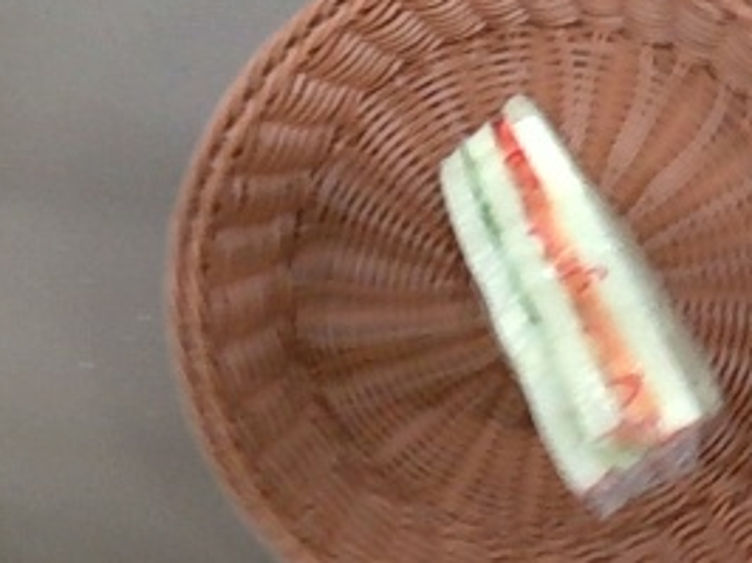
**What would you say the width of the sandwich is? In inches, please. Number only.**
2.2

